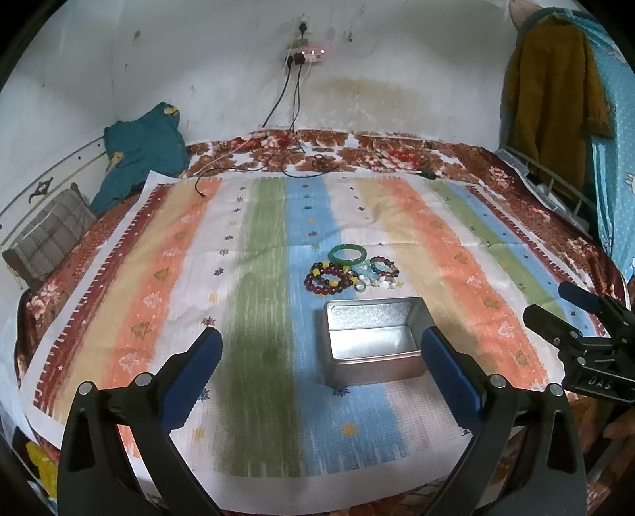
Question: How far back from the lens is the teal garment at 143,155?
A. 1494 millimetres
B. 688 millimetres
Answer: B. 688 millimetres

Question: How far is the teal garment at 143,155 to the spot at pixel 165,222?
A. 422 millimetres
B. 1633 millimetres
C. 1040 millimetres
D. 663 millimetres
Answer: A. 422 millimetres

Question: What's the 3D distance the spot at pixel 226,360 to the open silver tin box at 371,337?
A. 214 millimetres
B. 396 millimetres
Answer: A. 214 millimetres

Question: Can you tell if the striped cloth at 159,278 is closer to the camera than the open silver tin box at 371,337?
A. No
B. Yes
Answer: A. No

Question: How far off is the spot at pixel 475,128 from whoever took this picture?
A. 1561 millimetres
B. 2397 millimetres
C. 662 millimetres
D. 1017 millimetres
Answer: D. 1017 millimetres

